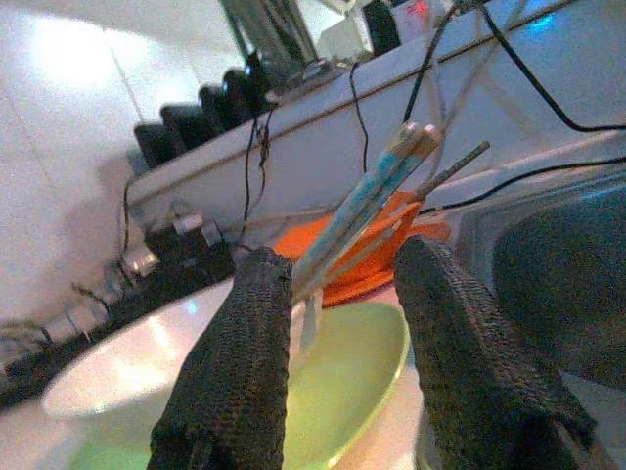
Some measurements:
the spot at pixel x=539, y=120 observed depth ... 49.0 centimeters
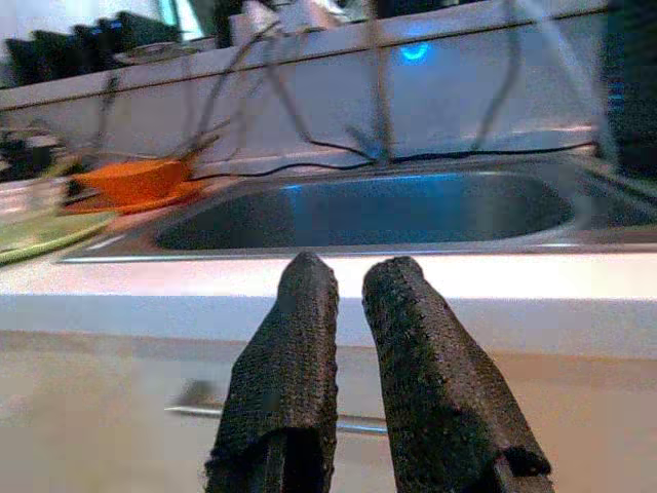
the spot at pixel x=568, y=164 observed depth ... 53.7 centimeters
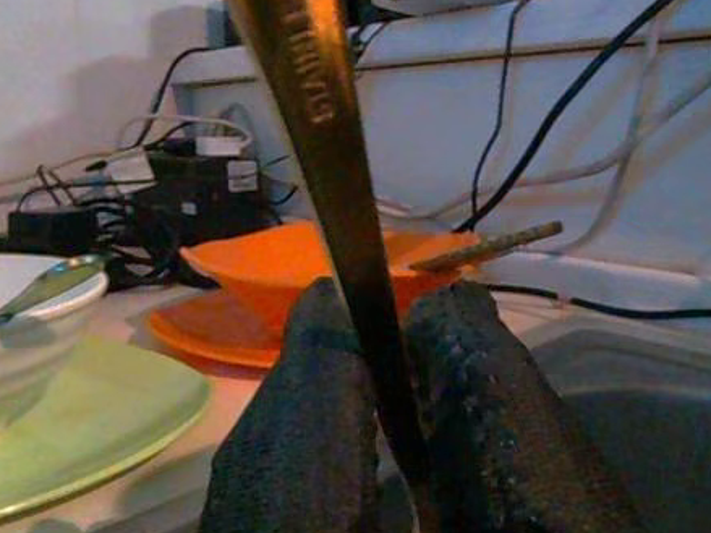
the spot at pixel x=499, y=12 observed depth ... 50.0 centimeters
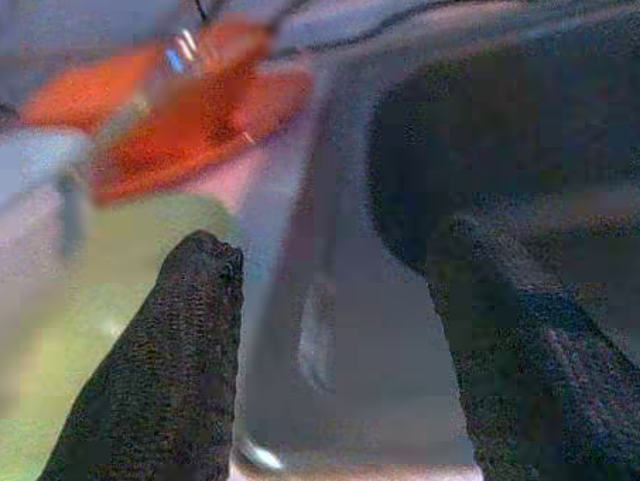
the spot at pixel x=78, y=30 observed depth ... 54.1 centimeters
